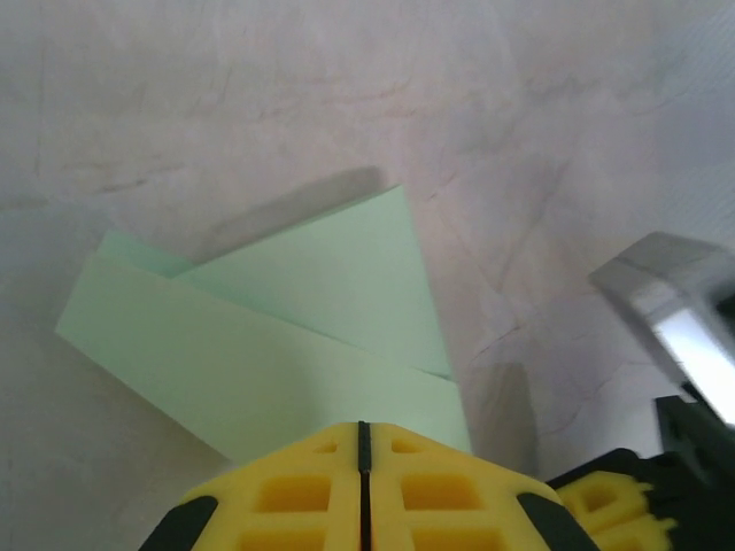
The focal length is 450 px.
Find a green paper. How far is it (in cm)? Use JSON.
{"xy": [248, 379], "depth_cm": 9.2}
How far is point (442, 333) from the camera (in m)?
0.133
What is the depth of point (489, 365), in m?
0.147
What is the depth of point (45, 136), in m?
0.076
